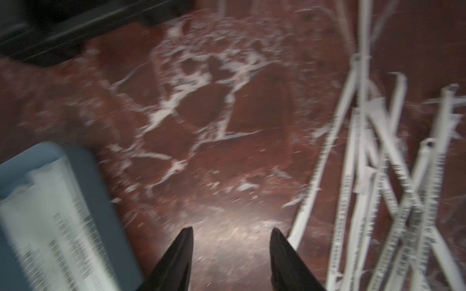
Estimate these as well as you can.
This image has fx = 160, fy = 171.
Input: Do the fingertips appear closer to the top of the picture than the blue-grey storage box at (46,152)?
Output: no
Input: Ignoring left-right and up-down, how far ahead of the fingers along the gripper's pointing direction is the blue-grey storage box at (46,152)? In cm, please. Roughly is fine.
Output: 12 cm
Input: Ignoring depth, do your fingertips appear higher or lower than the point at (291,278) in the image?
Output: higher
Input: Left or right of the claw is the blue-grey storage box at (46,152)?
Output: left
